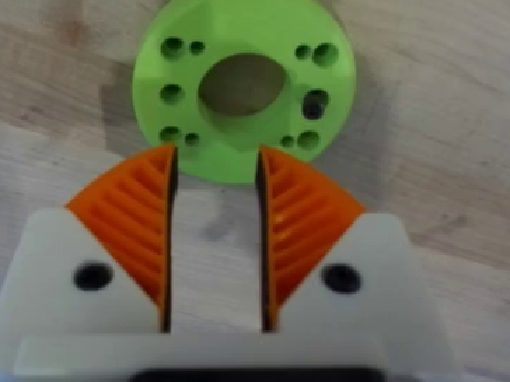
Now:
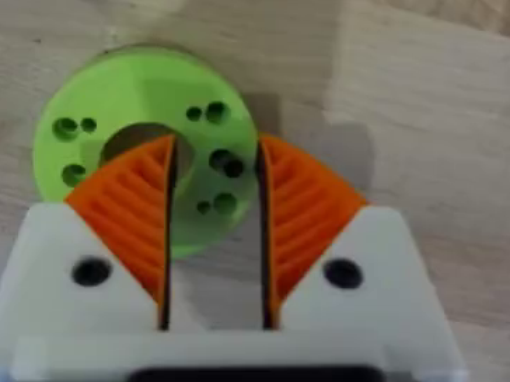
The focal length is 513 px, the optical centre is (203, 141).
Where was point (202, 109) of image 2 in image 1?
[311, 49]
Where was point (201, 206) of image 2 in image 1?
[285, 140]
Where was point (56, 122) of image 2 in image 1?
[164, 40]
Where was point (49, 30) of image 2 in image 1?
out of view
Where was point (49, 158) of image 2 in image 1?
[150, 75]
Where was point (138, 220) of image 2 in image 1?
moved
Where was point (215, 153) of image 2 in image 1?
[311, 92]
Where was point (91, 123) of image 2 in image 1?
[200, 46]
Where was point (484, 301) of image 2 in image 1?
[502, 247]
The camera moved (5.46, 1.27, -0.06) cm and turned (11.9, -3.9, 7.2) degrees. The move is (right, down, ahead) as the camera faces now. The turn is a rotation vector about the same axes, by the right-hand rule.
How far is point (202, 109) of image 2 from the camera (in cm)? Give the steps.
Same point in image 1: (311, 49)
Lens distortion: small
Corrected for the turn = (311, 49) rotated by (-11.9, 3.9, -7.2) degrees = (340, 141)
Parallax in x = 340 - 202 = 138 px
Pixels from centre = 340 - 203 = 137 px
Depth = (focal length * move right - pixels from centre * move ahead) / parallax = (513 * 5.46 - 137 * (-0.06)) / 138 = (2800.98 - (-8.22)) / 138 = 2809.2 / 138 = 20.4 cm
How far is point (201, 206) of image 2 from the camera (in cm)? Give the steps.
Same point in image 1: (285, 140)
Lens distortion: small
Corrected for the turn = (285, 140) rotated by (-11.9, 3.9, -7.2) degrees = (329, 236)
Parallax in x = 329 - 201 = 128 px
Pixels from centre = 329 - 203 = 126 px
Depth = (focal length * move right - pixels from centre * move ahead) / parallax = (513 * 5.46 - 126 * (-0.06)) / 128 = (2800.98 - (-7.56)) / 128 = 2808.54 / 128 = 21.9 cm
